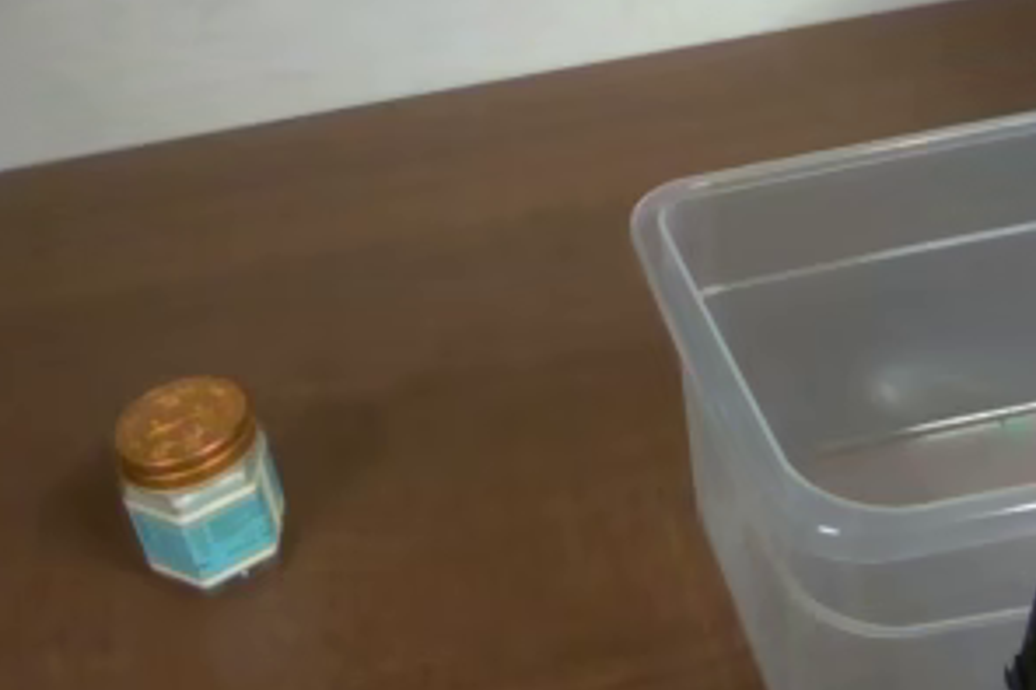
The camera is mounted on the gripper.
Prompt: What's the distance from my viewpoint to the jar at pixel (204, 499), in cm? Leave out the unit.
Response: 31.6

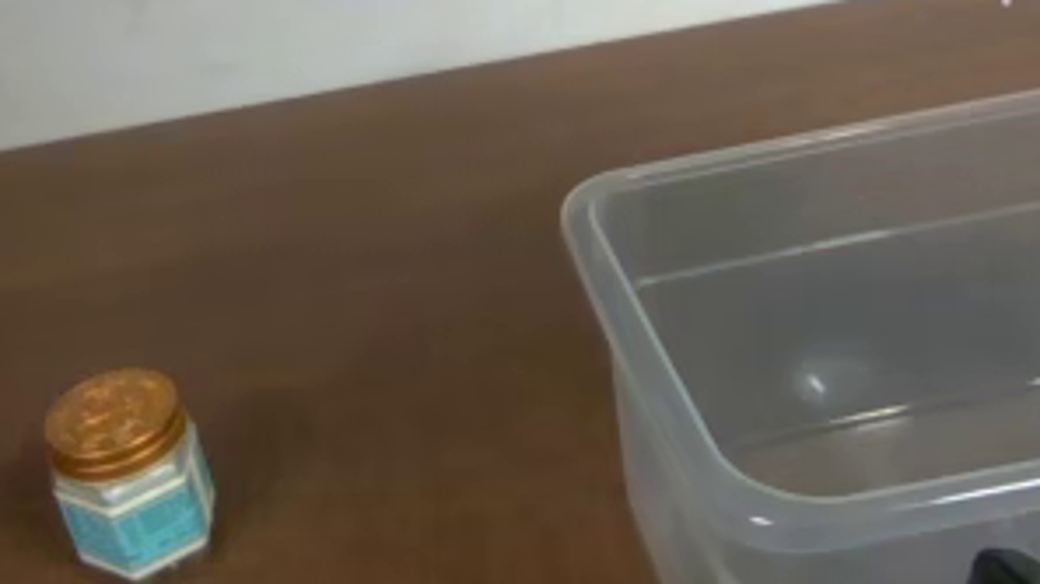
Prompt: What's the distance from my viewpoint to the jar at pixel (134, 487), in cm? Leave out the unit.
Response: 31.5

